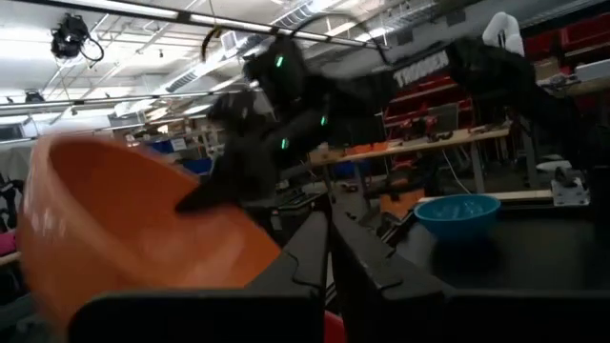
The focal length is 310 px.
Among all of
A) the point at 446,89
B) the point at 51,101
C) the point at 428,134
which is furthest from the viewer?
the point at 51,101

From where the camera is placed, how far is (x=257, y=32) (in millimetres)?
3833

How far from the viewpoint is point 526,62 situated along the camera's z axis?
1.448ft

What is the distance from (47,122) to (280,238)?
402.0cm

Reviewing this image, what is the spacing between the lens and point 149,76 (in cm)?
470.6

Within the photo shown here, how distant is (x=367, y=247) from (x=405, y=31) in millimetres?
5115

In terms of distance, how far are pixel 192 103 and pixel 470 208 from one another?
4.960 meters

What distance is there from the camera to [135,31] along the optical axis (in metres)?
3.594

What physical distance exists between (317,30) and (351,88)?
4369mm

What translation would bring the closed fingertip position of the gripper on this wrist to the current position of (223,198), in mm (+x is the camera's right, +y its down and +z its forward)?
(-98, 6, 214)

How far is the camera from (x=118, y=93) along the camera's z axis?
456.6cm

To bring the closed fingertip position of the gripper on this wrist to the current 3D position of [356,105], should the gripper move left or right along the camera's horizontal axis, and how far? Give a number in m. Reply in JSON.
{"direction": "right", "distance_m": 0.050}

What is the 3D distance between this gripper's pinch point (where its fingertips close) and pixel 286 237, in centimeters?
247.8

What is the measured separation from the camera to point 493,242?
544mm

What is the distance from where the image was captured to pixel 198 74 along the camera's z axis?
4827 millimetres

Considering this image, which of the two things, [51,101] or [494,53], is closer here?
[494,53]

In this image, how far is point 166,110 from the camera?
4824mm

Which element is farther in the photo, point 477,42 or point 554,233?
point 554,233

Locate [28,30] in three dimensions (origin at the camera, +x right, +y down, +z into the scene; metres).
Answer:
(-2.772, -1.435, 3.040)

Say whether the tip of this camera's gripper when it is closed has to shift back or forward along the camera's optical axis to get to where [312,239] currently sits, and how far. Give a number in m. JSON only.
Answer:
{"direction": "back", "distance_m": 0.027}

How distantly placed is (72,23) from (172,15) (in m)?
1.008

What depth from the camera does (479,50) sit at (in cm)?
43.3

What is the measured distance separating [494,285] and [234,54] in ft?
14.658

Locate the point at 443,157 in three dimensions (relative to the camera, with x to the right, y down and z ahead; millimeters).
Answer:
(1162, -143, 2620)

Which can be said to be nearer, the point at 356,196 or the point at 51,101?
the point at 356,196

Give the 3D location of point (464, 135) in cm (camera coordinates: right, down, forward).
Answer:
(120.9, -29.7, 235.7)

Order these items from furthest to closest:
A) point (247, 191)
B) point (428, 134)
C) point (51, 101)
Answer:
1. point (51, 101)
2. point (428, 134)
3. point (247, 191)
